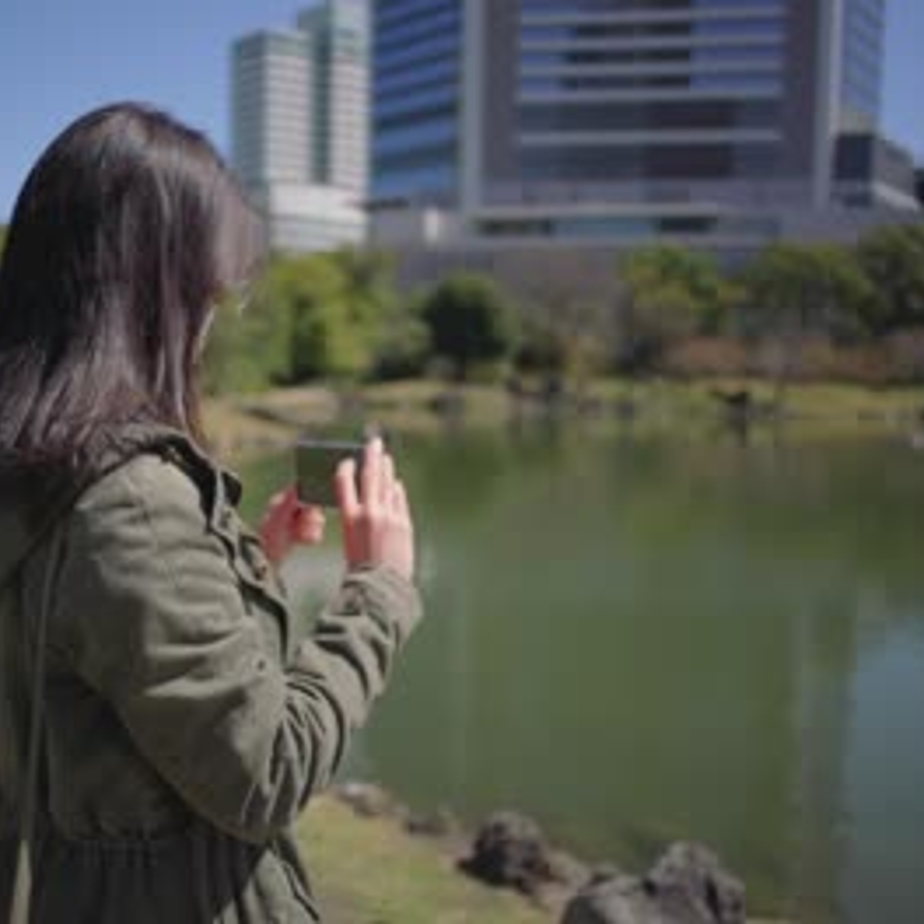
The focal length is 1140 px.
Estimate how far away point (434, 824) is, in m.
5.87
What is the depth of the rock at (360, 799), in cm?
607.0
